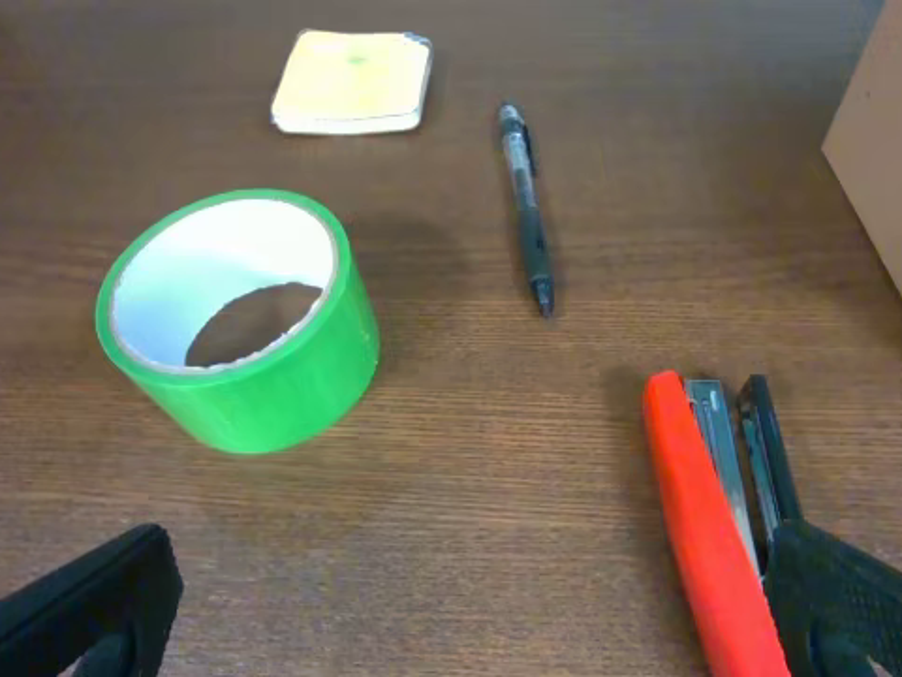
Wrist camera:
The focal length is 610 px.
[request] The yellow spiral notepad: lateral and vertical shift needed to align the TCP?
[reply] Left: 7.1cm and up: 5.5cm
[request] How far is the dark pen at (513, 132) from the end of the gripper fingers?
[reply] 26.0cm
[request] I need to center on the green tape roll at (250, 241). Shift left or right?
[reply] Left
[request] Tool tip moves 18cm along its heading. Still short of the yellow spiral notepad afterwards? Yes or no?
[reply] Yes
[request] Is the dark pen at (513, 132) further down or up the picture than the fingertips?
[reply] Up
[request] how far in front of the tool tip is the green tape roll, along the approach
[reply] 16.8cm
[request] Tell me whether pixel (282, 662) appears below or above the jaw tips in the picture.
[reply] Below
